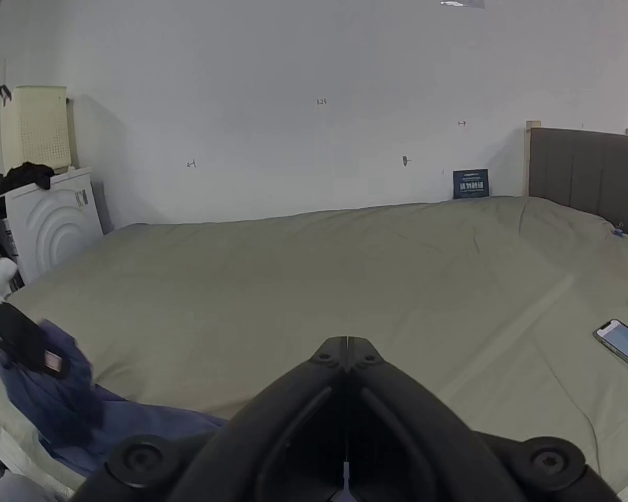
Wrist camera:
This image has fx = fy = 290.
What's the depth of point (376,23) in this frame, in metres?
The depth is 0.949m.
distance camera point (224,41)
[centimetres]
I'd say 103.9cm.
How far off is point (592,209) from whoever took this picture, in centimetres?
The camera is 64.3cm from point (592,209).
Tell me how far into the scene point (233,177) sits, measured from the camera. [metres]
It's about 1.276m away.
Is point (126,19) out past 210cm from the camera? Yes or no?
no
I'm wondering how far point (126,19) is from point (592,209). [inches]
My estimate is 86.6in.
